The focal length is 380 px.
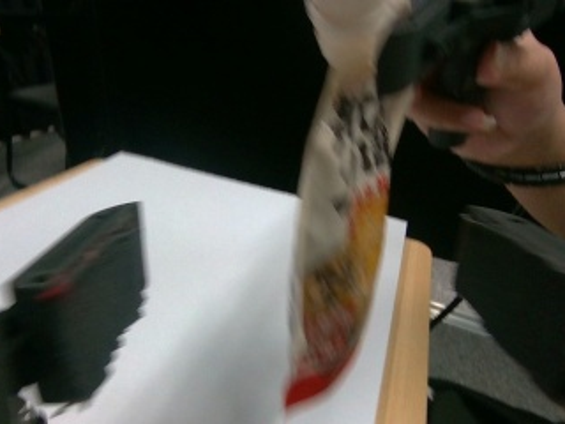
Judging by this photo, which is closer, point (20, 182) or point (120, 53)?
point (120, 53)

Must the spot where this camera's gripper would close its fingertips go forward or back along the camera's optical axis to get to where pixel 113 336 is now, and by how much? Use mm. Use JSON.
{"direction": "back", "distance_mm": 33}

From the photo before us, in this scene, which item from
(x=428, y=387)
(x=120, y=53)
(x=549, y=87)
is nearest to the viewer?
(x=549, y=87)

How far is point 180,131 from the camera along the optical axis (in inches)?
53.65

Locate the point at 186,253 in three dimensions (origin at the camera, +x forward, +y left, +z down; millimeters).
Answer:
(446, 113, 49)

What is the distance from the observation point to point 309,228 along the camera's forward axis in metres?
0.123

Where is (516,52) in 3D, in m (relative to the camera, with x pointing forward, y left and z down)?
(0.190, -0.113, -0.078)

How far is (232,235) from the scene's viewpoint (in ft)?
1.603

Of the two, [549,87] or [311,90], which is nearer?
[549,87]

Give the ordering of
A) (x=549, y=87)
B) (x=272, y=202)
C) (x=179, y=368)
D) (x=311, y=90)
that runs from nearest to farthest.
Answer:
(x=549, y=87) → (x=179, y=368) → (x=272, y=202) → (x=311, y=90)

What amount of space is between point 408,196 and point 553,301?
1.165 metres

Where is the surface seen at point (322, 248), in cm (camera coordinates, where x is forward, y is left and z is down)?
(12.5, -1.3, 1.2)

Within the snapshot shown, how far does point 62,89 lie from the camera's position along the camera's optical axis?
136.5 centimetres

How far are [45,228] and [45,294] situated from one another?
469 millimetres

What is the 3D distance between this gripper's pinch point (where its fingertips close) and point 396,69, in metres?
0.070

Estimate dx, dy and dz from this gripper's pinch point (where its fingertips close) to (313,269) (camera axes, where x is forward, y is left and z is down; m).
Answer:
(0.014, -0.006, 0.011)

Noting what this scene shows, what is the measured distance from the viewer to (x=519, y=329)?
7.6 centimetres

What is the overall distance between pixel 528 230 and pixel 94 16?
1.545 meters

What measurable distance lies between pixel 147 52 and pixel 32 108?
2.251 ft

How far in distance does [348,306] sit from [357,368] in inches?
8.47

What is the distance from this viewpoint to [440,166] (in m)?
1.100

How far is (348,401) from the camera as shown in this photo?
11.91 inches

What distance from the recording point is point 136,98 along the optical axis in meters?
1.386

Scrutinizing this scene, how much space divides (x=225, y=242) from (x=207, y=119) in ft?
2.978

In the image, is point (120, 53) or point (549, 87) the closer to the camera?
point (549, 87)

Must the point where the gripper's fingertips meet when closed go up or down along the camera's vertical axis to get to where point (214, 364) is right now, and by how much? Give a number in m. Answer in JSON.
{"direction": "down", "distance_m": 0.120}

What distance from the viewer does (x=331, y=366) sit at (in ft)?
0.500
